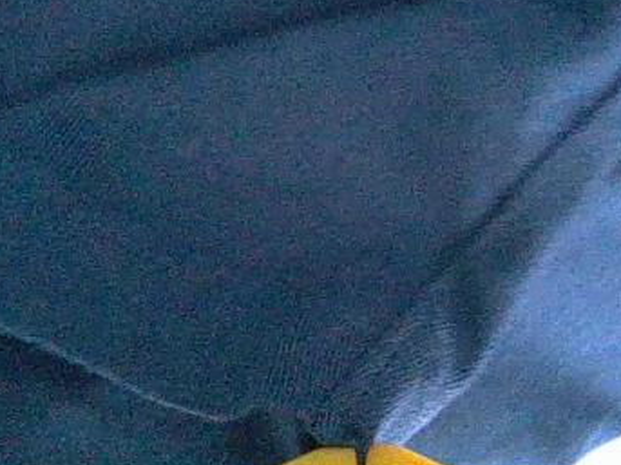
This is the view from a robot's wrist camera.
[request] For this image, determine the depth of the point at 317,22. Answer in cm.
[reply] 11.9 centimeters
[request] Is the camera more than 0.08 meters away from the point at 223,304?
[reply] Yes
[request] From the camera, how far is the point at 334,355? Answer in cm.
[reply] 12.6 centimeters
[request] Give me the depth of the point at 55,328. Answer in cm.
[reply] 12.2 centimeters
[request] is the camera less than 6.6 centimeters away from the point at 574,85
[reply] No
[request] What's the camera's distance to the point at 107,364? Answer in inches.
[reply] 4.9 inches
